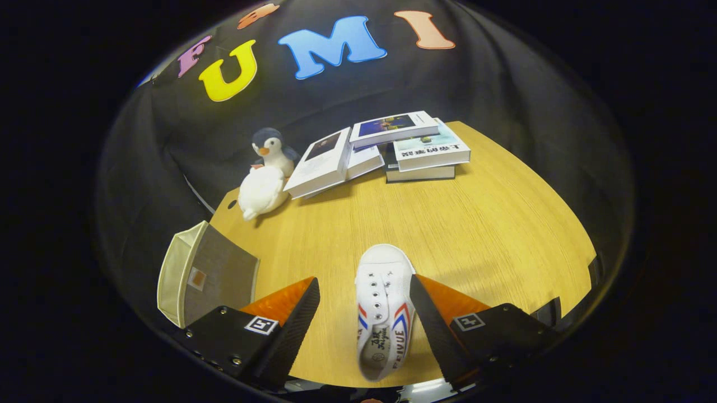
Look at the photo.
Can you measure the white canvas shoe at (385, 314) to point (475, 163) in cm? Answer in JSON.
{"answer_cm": 42.6}
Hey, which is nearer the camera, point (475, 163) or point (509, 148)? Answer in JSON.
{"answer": "point (475, 163)"}
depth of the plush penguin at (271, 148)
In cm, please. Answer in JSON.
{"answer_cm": 48.6}
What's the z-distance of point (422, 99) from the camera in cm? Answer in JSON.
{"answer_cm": 58.5}
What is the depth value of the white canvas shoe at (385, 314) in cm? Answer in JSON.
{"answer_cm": 18.4}
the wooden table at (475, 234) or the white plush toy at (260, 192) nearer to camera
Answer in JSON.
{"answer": "wooden table"}
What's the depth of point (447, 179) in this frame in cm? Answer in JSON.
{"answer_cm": 38.1}
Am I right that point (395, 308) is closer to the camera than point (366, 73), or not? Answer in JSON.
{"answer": true}
